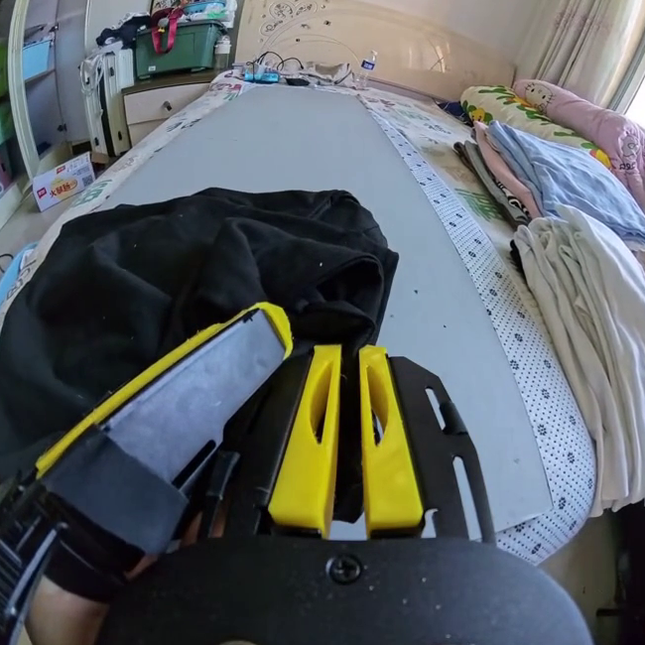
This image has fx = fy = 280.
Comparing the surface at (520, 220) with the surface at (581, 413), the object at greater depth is the surface at (520, 220).
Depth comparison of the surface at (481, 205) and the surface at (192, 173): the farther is the surface at (481, 205).
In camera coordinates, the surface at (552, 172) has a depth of 523 mm.
